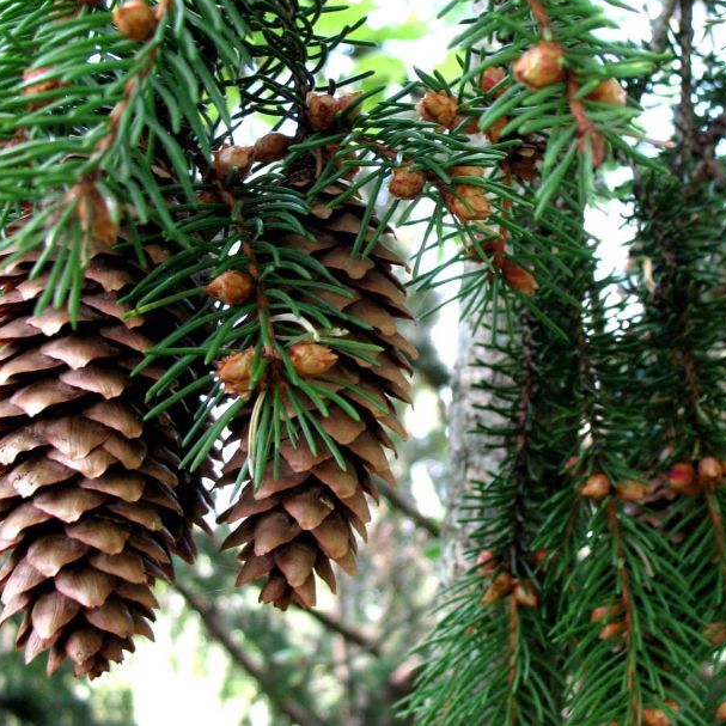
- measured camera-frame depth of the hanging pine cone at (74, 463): 399 mm
